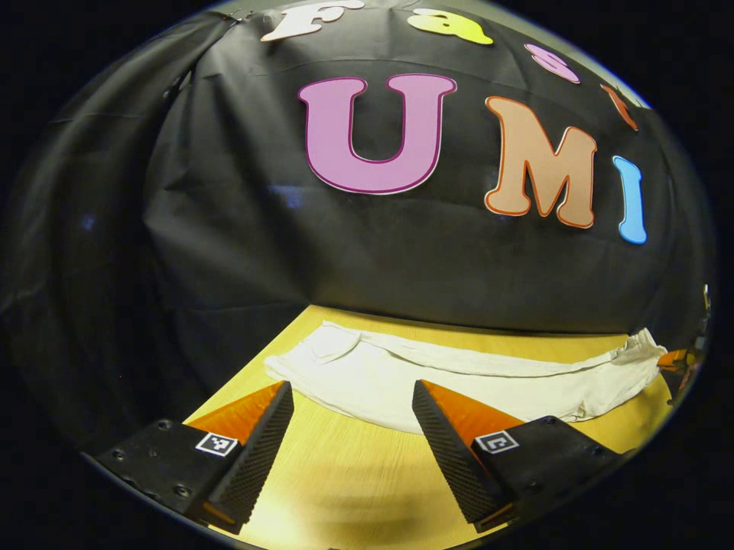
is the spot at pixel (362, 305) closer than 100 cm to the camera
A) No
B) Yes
B
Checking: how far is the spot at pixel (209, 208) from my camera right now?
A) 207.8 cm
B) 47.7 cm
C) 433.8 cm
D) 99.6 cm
B
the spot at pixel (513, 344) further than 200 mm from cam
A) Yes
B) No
A
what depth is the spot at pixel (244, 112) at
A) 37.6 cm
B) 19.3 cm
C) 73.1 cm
A
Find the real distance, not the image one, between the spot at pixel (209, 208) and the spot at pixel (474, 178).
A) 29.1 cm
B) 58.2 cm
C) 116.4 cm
B
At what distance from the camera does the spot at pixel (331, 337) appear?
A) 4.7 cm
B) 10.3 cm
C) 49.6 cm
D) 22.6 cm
C
